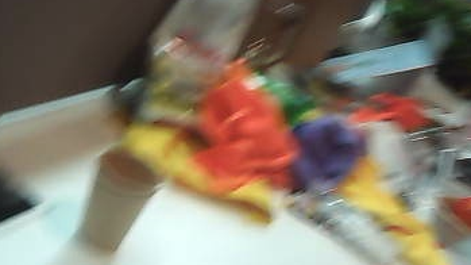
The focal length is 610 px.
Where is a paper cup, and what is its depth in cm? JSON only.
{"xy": [126, 181], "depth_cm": 64.4}
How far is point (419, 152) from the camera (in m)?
1.186
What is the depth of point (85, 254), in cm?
66.8
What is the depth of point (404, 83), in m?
1.323
